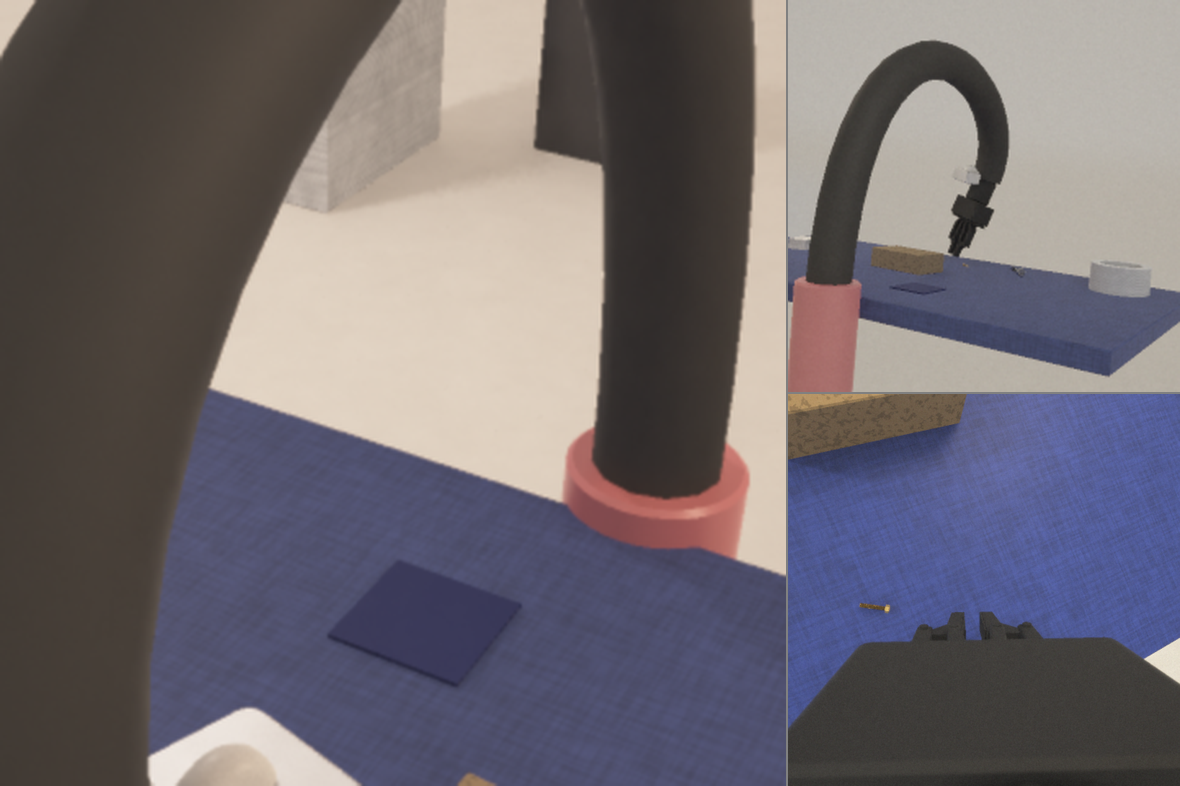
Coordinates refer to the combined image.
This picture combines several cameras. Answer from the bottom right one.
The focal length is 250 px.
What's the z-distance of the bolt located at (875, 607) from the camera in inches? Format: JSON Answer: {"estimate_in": 5.9}
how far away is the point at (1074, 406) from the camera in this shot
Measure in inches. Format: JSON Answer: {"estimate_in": 8.0}
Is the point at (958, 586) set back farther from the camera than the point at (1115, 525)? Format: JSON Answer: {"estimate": false}
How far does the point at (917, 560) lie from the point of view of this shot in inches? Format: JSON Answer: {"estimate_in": 6.4}
